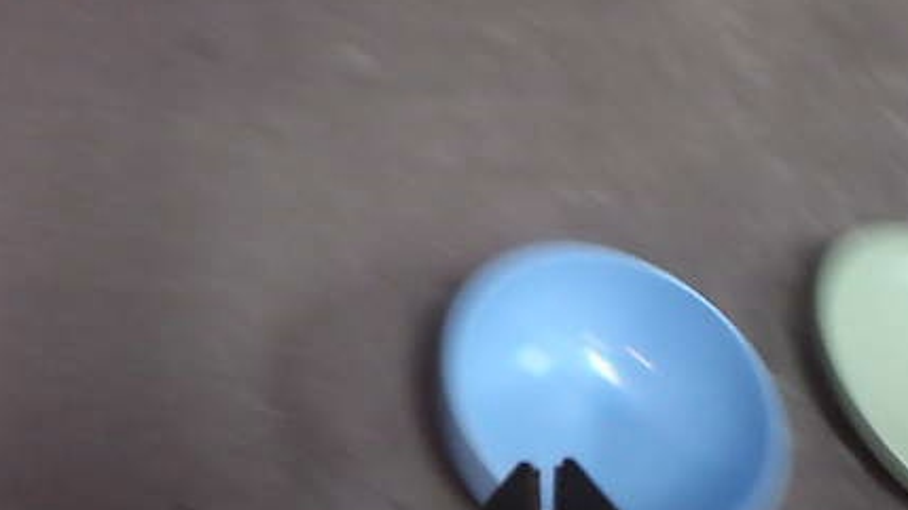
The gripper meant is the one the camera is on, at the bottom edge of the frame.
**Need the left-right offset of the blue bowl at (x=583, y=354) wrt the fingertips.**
1.3 centimetres right

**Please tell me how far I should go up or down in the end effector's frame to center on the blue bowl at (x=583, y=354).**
11.1 centimetres down

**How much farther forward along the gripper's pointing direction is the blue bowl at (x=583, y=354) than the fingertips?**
26.5 centimetres

